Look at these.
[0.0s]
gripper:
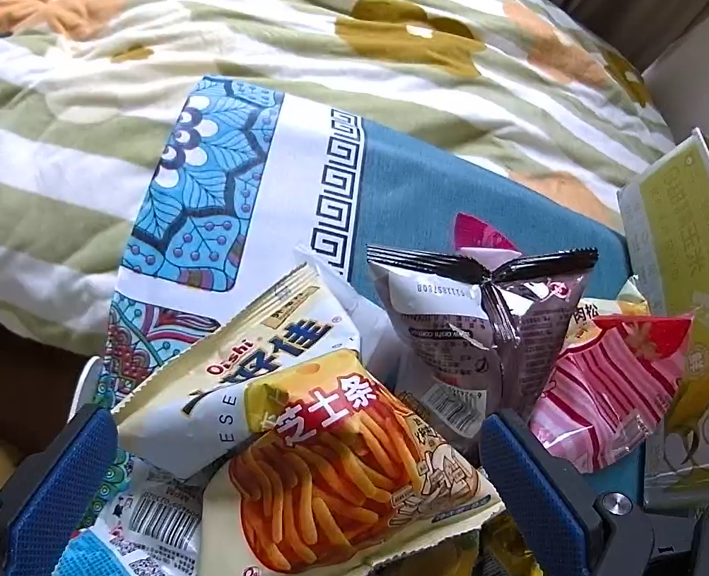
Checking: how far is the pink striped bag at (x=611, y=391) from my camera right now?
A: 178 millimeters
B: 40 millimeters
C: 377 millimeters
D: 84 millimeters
A
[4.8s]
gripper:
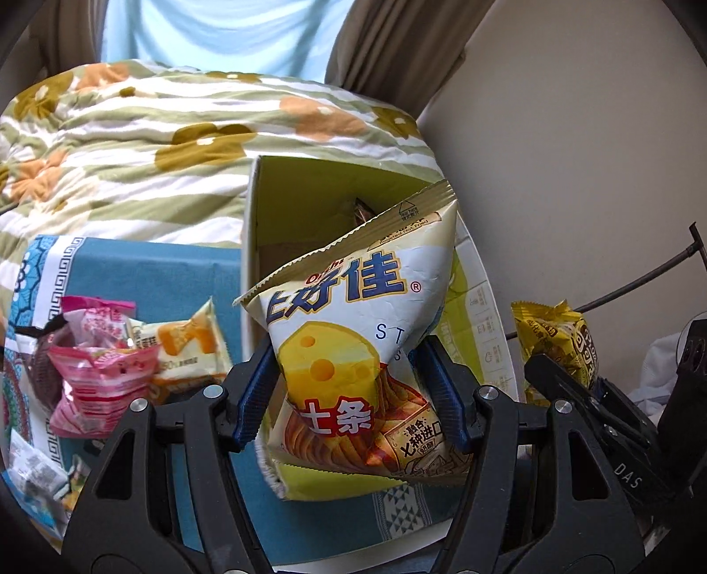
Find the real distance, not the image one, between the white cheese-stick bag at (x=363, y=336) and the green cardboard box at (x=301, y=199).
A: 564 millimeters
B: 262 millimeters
B
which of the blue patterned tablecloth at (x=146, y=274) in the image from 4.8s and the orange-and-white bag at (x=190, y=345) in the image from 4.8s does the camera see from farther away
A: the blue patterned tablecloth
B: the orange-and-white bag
A
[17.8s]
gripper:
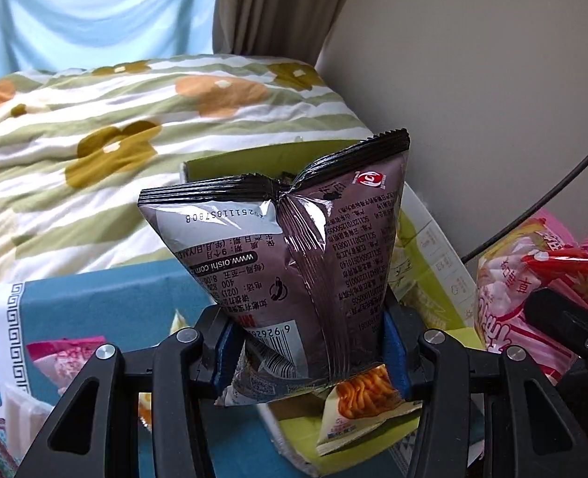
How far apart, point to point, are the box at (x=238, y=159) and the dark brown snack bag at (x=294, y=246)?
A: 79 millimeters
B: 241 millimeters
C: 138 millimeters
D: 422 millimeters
B
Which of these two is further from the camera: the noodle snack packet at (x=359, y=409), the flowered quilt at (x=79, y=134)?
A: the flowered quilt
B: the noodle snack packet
A
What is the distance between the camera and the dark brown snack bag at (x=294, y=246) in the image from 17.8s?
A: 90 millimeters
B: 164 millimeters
A
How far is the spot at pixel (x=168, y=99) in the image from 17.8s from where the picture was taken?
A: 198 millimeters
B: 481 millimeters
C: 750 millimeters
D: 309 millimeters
C
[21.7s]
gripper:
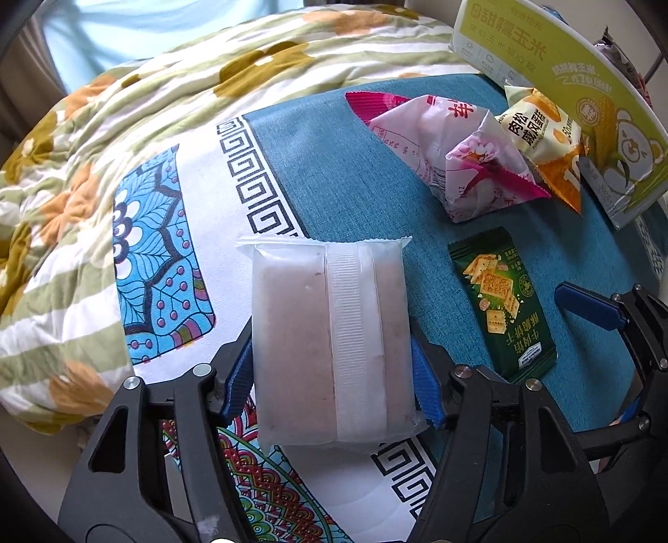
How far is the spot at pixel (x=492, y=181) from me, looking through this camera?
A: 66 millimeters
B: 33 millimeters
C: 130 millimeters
C
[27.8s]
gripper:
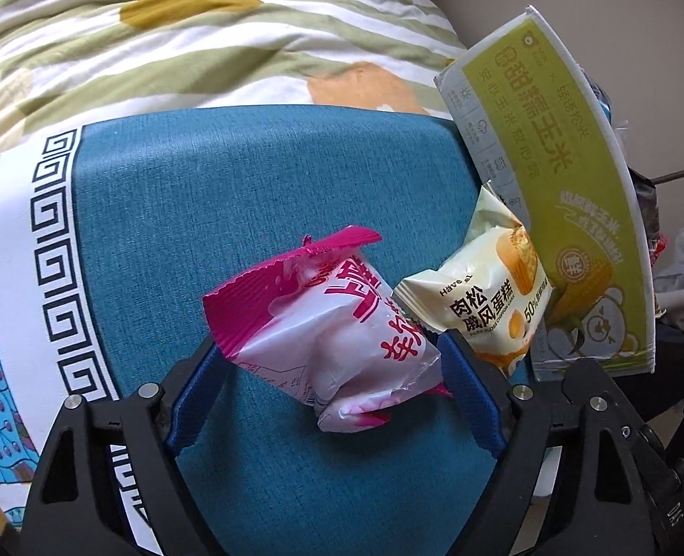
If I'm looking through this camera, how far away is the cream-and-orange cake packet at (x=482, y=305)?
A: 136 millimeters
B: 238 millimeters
A
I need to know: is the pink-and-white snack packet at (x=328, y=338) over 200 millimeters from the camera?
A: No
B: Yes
A
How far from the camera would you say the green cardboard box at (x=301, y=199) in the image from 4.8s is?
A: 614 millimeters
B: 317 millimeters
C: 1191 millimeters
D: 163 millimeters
B
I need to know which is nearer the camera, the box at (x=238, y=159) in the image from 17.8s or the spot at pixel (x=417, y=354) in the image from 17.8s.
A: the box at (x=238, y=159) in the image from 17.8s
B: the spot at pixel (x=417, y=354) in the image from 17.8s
B
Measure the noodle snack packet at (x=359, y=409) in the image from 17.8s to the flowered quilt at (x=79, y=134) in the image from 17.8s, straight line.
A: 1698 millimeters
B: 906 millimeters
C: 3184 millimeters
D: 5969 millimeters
B
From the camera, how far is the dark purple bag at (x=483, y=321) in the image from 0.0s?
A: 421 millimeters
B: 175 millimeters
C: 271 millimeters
B
